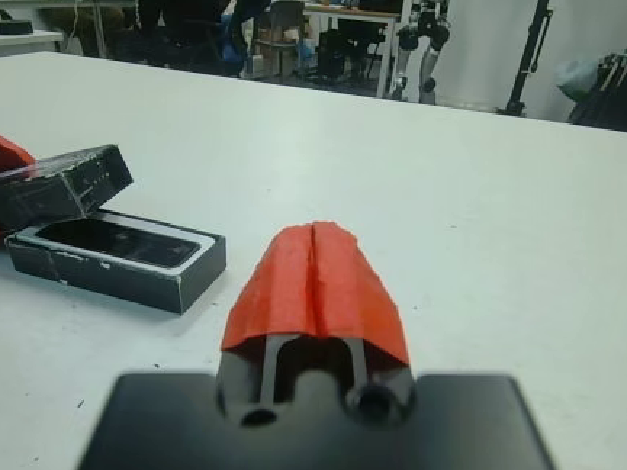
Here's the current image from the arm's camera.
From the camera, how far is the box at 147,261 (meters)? The depth is 0.212 m.
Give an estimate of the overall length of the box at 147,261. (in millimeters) I'd say 106 mm.
